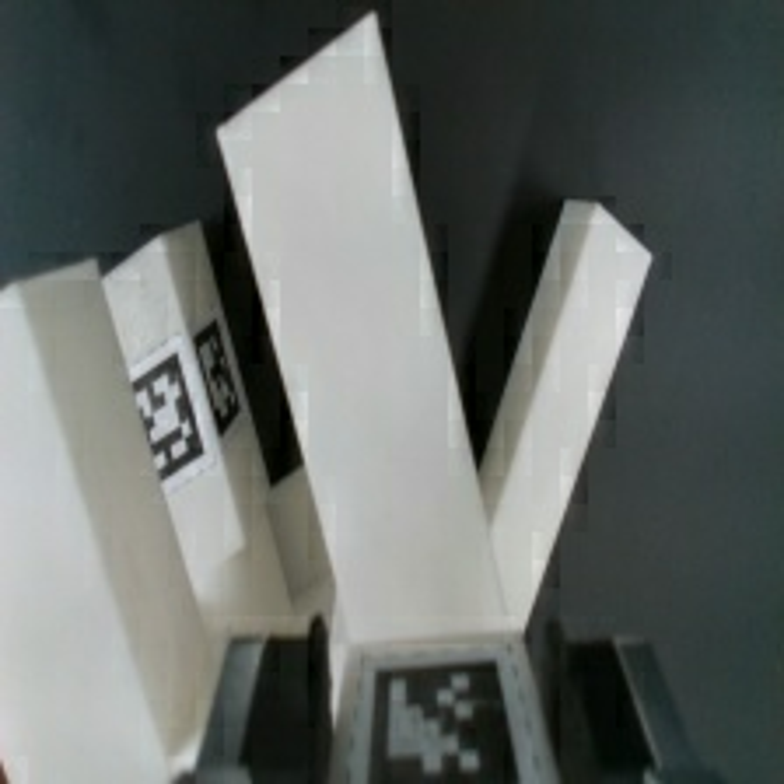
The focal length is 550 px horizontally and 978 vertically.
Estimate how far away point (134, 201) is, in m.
0.19
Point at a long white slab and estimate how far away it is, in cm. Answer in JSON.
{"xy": [593, 274], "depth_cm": 17.3}
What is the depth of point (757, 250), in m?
0.20
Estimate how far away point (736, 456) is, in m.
0.21
